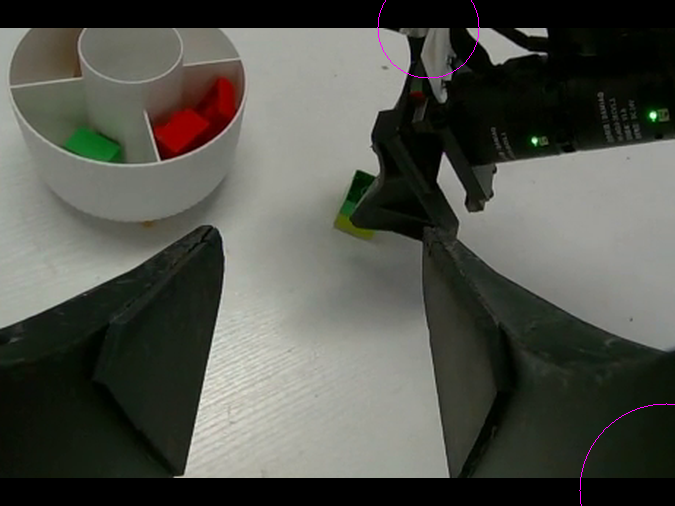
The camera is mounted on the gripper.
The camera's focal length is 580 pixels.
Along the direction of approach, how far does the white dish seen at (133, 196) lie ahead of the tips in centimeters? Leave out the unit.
13.5
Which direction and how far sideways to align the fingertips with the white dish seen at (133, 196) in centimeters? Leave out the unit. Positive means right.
-12.6
